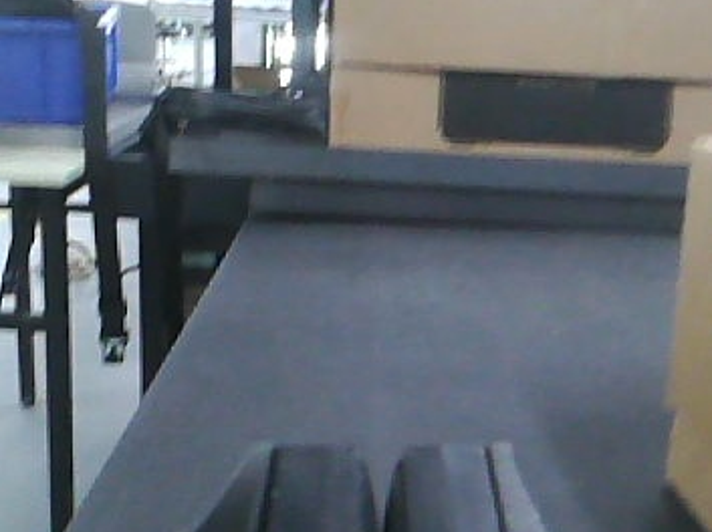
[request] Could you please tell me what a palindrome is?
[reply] A palindrome is a word or phrase that reads the same forwards and backwards, such as "level".
[request] How far from the camera would you say the blue bin at column 5, row 67 is? Measure in centimetres. Roughly is fine. Tell me briefly.
[reply] That's 150 centimetres.
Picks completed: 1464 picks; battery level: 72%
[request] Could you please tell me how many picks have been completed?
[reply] 1464 picks have been completed.
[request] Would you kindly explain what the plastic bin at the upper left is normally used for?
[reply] A bin like that is normally used for storing and carrying items.
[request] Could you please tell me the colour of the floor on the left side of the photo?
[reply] The floor looks light grey.
[request] From the viewpoint of this shot, is the spot at column 297, row 289 under 70 centimetres away?
[reply] no
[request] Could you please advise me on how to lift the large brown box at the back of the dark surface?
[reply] Please support it from underneath with a steady, even grip, in case it is heavy or its contents shift.
[request] What's the camera's distance to the spot at column 273, row 182? Measure in centimetres. Roughly is fine. Tell me briefly.
[reply] 110 centimetres.
